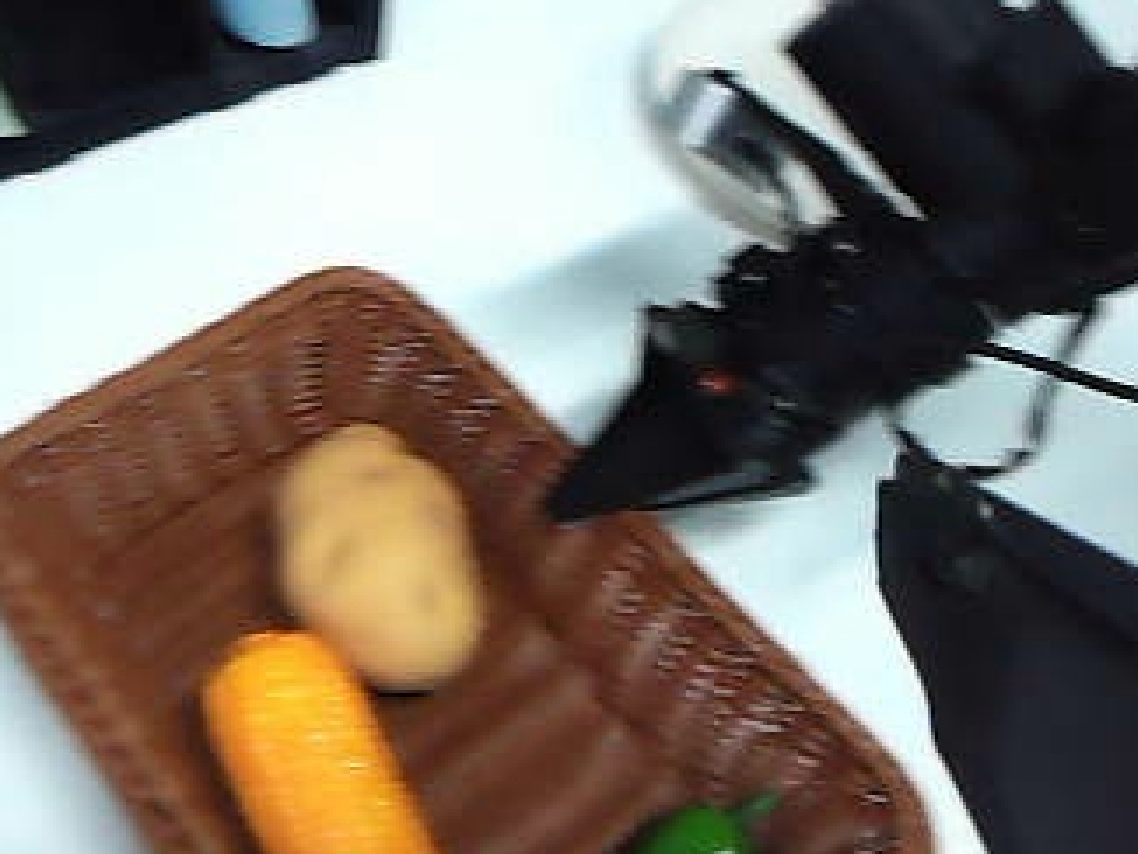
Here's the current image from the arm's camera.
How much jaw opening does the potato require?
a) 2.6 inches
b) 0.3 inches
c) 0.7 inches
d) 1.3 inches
a
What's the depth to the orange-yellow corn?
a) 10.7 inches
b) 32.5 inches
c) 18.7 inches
c
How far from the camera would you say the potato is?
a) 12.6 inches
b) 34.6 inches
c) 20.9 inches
c
